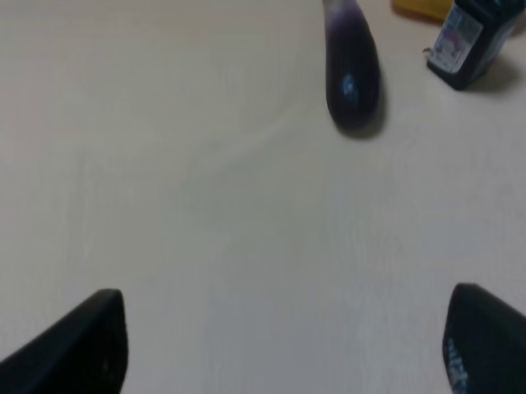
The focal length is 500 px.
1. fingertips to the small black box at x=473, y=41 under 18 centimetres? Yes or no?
no
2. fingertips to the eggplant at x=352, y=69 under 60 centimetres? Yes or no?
yes
